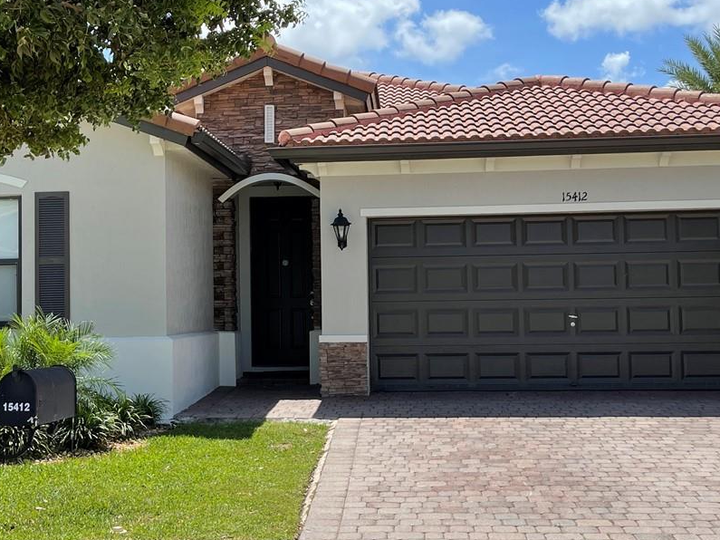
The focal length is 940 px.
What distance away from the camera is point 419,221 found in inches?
496

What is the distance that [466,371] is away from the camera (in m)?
12.6

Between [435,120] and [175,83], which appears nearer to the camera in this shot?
[175,83]

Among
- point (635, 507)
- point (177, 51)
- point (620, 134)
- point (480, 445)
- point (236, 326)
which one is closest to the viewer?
point (177, 51)

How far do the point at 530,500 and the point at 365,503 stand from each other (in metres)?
1.33

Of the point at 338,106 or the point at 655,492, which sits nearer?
the point at 655,492

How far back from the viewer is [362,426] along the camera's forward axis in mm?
10621

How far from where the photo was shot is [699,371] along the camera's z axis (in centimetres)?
1241

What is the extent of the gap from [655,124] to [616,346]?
9.55ft

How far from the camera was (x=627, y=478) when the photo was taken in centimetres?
829

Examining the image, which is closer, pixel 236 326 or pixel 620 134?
pixel 620 134

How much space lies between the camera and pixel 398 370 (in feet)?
41.4

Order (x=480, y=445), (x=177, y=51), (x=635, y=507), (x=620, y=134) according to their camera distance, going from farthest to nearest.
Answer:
1. (x=620, y=134)
2. (x=480, y=445)
3. (x=635, y=507)
4. (x=177, y=51)

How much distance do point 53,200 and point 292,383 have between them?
4707 mm

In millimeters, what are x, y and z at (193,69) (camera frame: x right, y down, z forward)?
(-915, -1102, 5105)

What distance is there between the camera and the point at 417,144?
1185 cm

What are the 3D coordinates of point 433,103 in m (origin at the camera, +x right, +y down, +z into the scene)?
(1.06, -2.42, 13.64)

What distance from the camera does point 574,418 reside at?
35.3 ft

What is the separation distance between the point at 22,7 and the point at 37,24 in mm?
99

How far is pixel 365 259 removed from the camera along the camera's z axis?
12.5 meters

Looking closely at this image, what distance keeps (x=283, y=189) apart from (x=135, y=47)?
1017cm

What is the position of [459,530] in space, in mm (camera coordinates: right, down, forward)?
(713, 1869, 6830)

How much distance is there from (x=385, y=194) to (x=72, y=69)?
26.0ft
